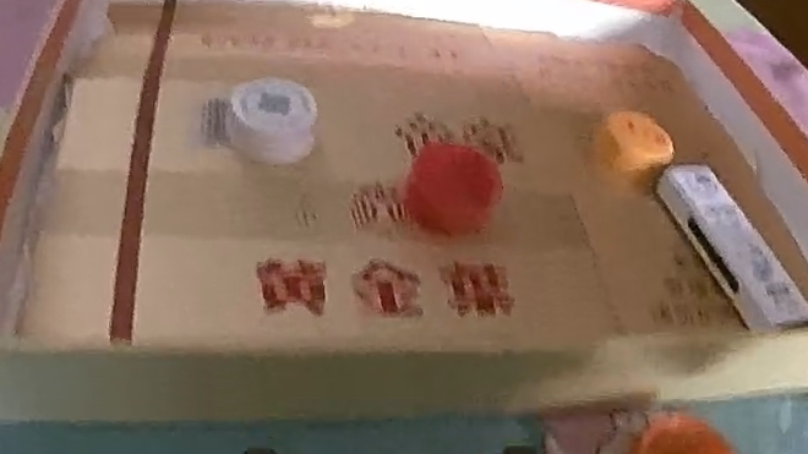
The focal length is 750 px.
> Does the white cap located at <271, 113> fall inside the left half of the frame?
yes
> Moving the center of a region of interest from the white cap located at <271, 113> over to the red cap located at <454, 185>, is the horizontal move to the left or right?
right
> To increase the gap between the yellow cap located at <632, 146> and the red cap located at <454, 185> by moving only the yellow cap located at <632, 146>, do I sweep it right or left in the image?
right
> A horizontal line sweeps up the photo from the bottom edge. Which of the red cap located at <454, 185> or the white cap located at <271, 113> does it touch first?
the red cap
